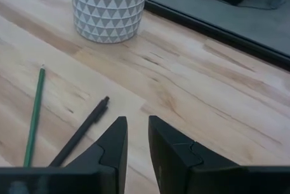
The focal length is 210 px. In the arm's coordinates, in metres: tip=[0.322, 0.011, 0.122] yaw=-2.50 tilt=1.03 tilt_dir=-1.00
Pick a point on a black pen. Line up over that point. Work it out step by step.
Black pen: pixel (82, 131)
Going straight down, the gripper lands at: (112, 187)
Offset right in the image ≈ -0.039 m
Offset up in the image ≈ 0.064 m
Image right, in the arm's axes = (cos(yaw), sin(yaw)) = (cos(-2.50), sin(-2.50)) = (-0.801, -0.598)
Image up, in the arm's axes = (-sin(yaw), cos(yaw)) = (0.598, -0.801)
Move = offset right × image right + offset up × image up = -0.039 × (-0.801, -0.598) + 0.064 × (0.598, -0.801) = (0.070, -0.028) m
New position = tip + move = (0.322, 0.011) + (0.070, -0.028) = (0.392, -0.017) m
Length of the move = √(0.070² + (-0.028)²) = 0.075 m
Lined up already (within 0.02 m)? 0.075 ≥ 0.02, so no
